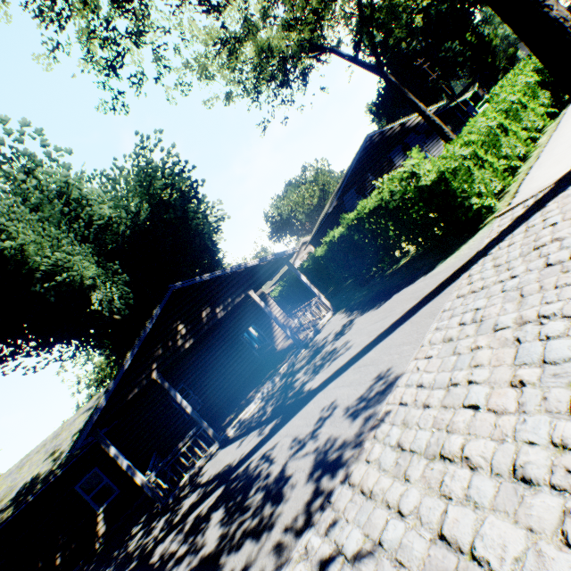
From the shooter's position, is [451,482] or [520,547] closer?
[520,547]

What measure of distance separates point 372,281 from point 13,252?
65.3ft

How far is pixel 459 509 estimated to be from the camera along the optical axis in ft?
8.85

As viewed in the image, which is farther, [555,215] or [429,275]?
[429,275]

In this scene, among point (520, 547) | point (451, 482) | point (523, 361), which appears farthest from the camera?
point (523, 361)

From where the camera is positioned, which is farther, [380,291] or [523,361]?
[380,291]

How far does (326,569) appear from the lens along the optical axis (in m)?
3.28

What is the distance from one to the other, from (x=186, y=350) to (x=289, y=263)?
20.2 ft

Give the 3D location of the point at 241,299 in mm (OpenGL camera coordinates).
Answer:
(-1990, -623, -12867)

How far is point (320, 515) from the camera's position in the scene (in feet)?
13.4

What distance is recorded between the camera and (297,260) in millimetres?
53781

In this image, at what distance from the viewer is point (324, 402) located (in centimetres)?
694

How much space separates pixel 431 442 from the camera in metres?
3.56

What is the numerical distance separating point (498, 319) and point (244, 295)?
9827mm

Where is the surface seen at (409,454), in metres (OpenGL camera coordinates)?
(1.60, -2.18, -3.69)

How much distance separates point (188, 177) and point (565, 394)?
21260mm

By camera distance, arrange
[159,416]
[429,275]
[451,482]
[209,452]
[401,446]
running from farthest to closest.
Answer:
1. [159,416]
2. [209,452]
3. [429,275]
4. [401,446]
5. [451,482]

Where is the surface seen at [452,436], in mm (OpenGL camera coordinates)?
(1973, -1784, -3367)

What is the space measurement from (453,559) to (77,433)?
57.6 ft

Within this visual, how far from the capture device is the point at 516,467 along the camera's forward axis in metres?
2.62

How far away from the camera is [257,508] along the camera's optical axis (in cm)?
546

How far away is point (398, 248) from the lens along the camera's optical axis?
10.6m

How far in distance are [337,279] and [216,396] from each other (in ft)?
32.9
